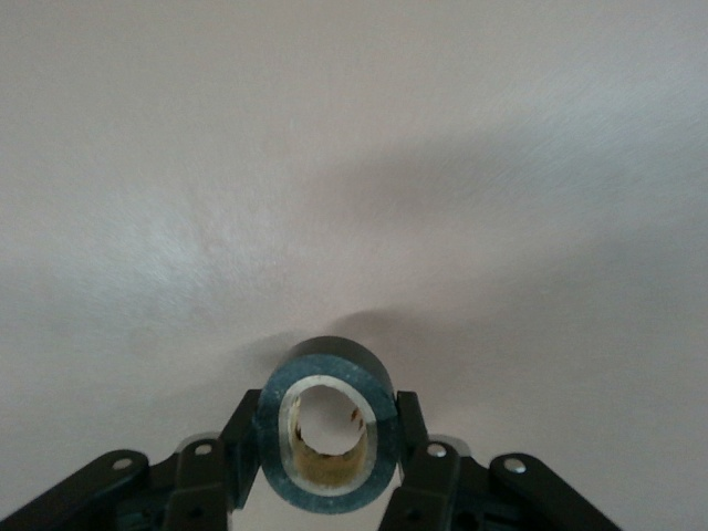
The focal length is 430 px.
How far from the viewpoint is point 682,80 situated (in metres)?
0.169

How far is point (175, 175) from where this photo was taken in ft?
0.575

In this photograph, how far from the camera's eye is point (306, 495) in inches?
5.46

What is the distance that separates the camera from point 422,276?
18.0 centimetres

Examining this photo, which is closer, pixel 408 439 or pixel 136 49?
pixel 408 439

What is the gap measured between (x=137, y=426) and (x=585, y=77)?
239 mm

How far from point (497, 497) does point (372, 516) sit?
109mm

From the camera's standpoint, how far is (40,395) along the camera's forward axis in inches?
7.38

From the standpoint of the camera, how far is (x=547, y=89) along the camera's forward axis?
17.0 centimetres

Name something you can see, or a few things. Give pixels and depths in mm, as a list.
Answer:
- small dark tape roll [333,356]: 135 mm

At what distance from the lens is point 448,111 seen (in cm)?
17.1

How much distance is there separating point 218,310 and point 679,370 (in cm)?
20.0

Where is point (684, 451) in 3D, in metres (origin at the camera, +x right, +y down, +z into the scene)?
(0.144, 0.080, 0.188)

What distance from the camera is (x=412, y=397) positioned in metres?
0.153

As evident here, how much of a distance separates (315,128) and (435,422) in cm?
13.4

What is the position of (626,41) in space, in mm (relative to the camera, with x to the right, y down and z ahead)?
(106, -90, 167)

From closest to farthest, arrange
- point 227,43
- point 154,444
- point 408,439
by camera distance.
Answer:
point 408,439, point 227,43, point 154,444
